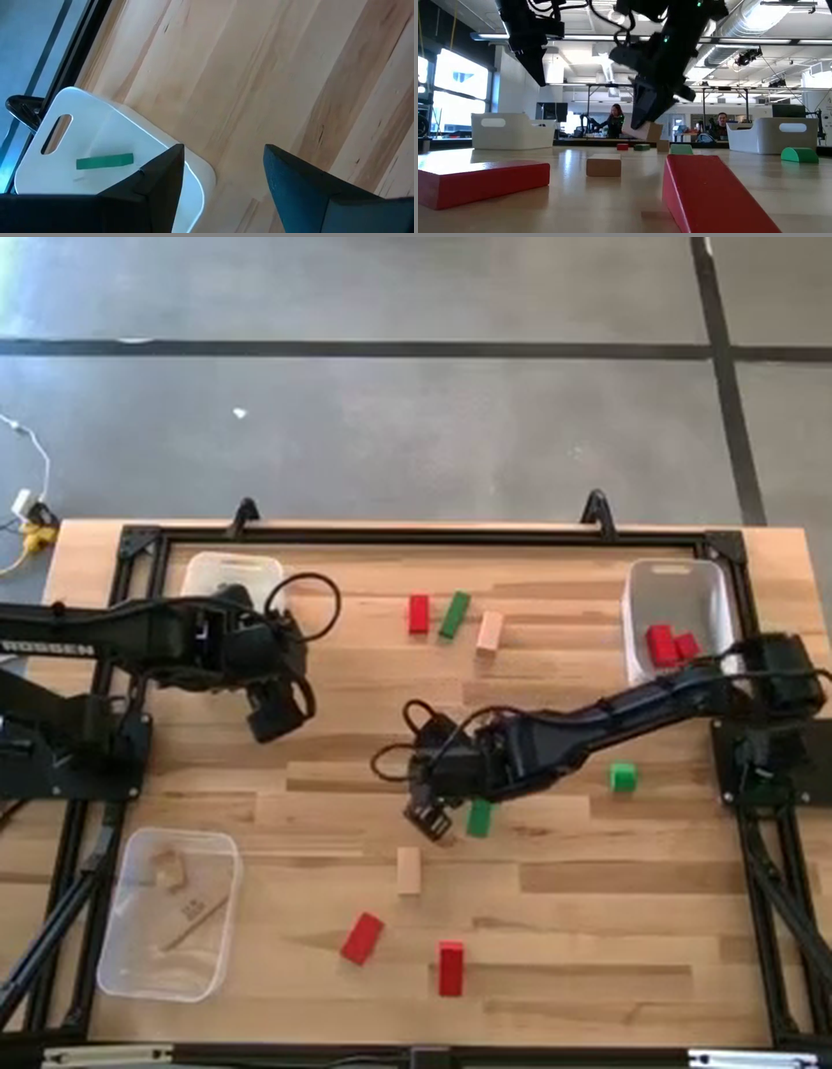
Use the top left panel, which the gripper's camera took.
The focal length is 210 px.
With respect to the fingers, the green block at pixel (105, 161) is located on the left.
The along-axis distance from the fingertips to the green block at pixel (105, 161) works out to 0.14 m.
